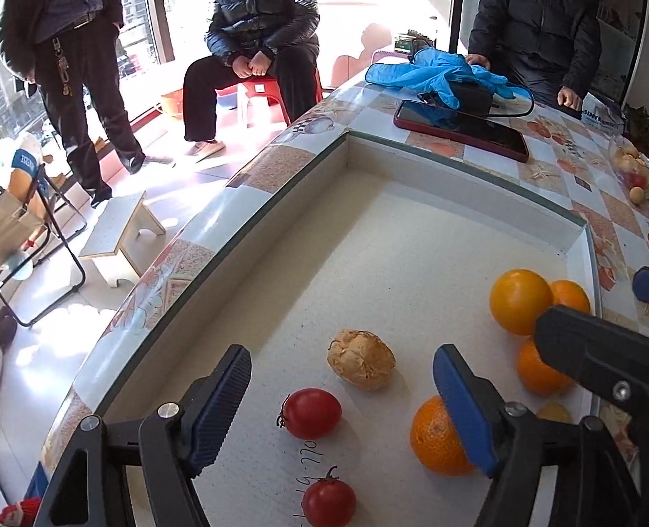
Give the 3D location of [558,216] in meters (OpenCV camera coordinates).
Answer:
(0.173, -0.037, 0.172)

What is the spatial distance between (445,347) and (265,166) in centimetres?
20.7

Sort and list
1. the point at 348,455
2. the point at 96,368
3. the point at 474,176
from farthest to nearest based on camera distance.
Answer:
the point at 474,176 > the point at 96,368 > the point at 348,455

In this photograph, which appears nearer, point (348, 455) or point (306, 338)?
point (348, 455)

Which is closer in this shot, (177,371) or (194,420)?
(194,420)

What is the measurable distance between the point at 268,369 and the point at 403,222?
0.436 feet

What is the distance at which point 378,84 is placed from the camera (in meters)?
0.384

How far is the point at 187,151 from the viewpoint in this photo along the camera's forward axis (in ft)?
4.178

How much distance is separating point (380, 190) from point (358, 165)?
0.105ft

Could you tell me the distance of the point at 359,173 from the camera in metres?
0.242

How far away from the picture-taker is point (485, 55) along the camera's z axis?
0.804 meters

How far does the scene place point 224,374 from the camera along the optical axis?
0.290ft

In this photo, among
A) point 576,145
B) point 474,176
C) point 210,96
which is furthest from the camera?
point 210,96

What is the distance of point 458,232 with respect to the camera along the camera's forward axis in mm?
198

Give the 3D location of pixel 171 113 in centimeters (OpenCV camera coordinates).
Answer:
(-86.8, -84.1, 137.4)

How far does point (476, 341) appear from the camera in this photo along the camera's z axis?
146 millimetres

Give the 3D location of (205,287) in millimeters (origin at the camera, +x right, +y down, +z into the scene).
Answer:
(-61, 12, 146)

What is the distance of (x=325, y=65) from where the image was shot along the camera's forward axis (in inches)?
59.18

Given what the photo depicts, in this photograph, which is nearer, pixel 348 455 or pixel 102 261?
pixel 348 455

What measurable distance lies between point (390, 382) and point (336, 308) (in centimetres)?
5.0

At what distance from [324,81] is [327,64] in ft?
0.377

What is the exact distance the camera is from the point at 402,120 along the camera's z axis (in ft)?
0.974

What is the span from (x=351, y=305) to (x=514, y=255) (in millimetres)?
124
